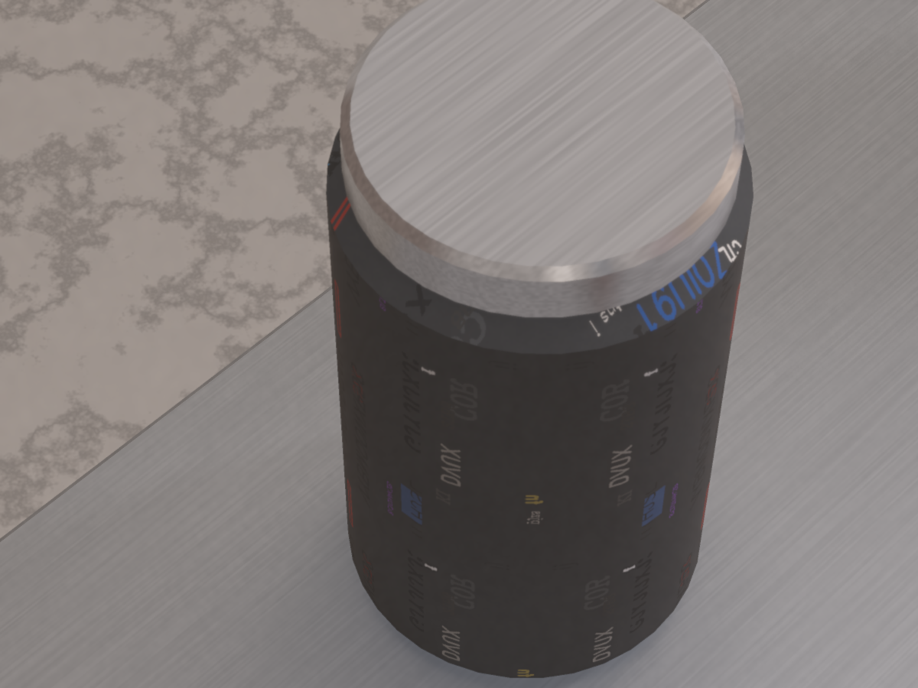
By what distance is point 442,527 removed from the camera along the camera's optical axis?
53.2 cm

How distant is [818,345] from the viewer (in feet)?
2.095

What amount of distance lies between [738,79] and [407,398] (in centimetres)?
22.4

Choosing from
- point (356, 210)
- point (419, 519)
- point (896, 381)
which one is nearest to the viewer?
point (356, 210)

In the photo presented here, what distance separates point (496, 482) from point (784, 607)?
0.114 m

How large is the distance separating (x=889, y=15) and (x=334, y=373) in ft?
0.636

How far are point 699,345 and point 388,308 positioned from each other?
6.2cm

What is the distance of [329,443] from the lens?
2.037 feet

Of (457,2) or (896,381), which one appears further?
(896,381)

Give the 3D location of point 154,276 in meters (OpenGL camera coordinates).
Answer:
(-0.213, 0.047, -1.770)

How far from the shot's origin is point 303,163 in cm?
183.0

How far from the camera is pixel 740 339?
0.640 m

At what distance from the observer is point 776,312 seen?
645 millimetres

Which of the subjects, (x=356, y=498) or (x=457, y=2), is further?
(x=356, y=498)

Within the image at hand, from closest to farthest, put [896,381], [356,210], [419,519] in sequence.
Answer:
[356,210]
[419,519]
[896,381]

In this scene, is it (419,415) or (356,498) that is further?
(356,498)

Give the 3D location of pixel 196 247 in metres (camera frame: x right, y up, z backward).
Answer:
(-0.185, 0.068, -1.785)

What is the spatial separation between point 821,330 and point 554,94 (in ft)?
0.590

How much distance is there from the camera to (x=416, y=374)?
0.491 metres

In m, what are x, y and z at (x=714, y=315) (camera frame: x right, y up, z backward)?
(0.050, 0.006, -0.491)

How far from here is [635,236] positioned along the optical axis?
463 millimetres

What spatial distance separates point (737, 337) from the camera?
64.0cm

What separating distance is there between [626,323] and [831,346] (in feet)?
0.578
